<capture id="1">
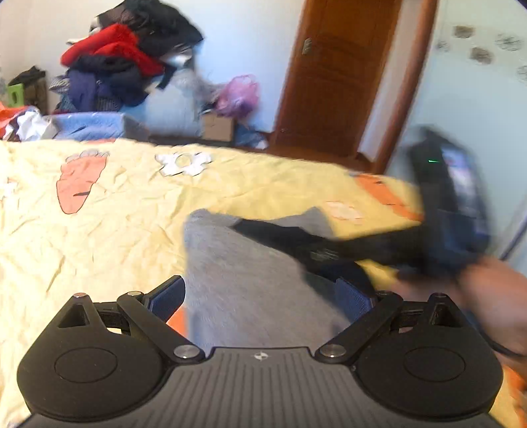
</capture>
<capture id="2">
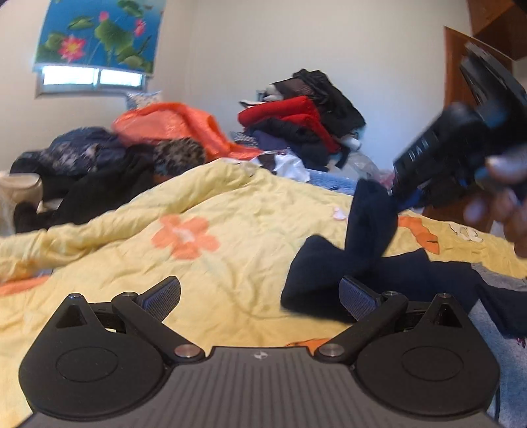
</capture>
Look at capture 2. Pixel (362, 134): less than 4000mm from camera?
yes
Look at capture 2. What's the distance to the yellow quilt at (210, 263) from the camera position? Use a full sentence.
In camera coordinates, the yellow quilt at (210, 263) has a depth of 250mm.
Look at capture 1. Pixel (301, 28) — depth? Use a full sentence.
In camera coordinates, pixel (301, 28) has a depth of 1573mm.
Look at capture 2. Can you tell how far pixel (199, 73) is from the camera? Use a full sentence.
The depth of pixel (199, 73) is 2226mm.
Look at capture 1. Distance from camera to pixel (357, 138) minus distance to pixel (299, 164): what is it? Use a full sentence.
The distance from the camera to pixel (357, 138) minus the distance to pixel (299, 164) comes out to 1788mm.
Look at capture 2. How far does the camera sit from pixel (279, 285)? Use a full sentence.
From the lens, pixel (279, 285) is about 230mm away.
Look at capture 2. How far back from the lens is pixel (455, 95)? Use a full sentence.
The depth of pixel (455, 95) is 1479mm.
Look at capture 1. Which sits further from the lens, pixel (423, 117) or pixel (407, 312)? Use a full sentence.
Of pixel (407, 312) and pixel (423, 117), the one with the larger depth is pixel (423, 117).
